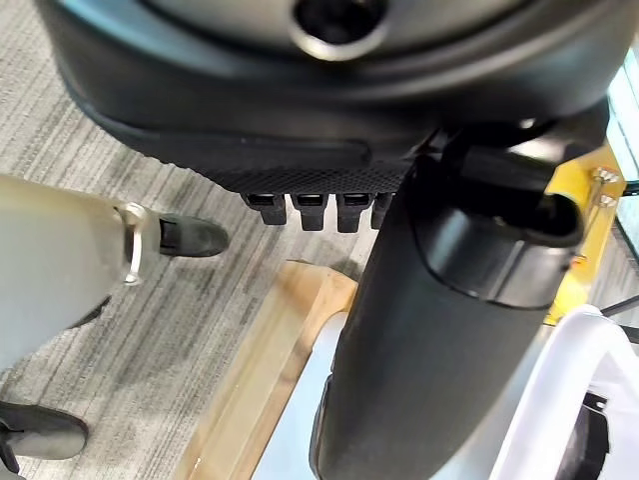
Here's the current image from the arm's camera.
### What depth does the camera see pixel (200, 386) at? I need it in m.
0.534 m

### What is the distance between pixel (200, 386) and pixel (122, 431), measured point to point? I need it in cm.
12.4 cm

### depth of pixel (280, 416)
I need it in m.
0.431 m

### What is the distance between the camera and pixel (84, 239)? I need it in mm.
216 mm

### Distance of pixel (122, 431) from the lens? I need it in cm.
48.4 cm

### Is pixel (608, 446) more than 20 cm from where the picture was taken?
yes

